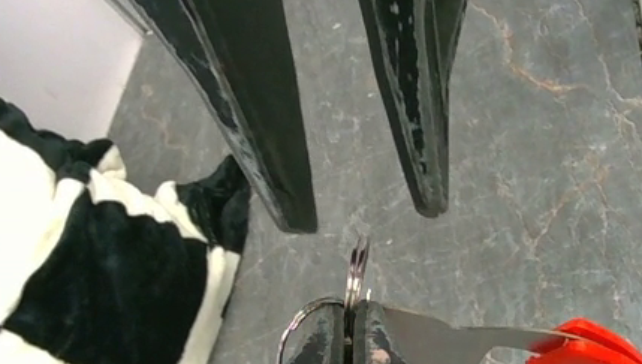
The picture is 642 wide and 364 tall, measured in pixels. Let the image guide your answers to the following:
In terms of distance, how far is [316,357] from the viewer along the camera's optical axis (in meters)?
0.107

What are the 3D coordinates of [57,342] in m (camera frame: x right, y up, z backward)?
(-0.204, -0.125, -0.504)

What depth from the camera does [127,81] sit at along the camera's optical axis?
39.55 inches

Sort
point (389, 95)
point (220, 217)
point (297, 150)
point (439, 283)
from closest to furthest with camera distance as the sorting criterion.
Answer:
point (389, 95) < point (297, 150) < point (439, 283) < point (220, 217)

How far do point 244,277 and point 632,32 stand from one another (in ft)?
1.385

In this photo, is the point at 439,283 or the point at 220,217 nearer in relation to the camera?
the point at 439,283

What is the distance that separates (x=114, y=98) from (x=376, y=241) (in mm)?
605

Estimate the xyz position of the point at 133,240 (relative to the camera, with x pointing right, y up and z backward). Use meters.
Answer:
(-0.160, -0.051, -0.561)

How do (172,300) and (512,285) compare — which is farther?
(172,300)

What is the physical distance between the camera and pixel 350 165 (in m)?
0.652

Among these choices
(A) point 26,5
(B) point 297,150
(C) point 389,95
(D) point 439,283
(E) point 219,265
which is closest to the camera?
(C) point 389,95

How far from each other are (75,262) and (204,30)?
463mm

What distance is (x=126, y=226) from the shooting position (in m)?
0.568

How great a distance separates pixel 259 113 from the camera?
12.2 cm

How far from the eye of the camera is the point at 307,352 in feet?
0.359

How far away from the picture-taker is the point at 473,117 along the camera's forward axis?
0.600 m

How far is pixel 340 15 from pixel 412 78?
0.719m

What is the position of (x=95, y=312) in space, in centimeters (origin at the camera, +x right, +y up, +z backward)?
(-17.9, -10.4, -51.6)

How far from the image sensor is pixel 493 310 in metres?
0.481

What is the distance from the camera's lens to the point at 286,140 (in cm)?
13.2

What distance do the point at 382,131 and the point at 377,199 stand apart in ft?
0.272

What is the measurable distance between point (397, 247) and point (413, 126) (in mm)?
455
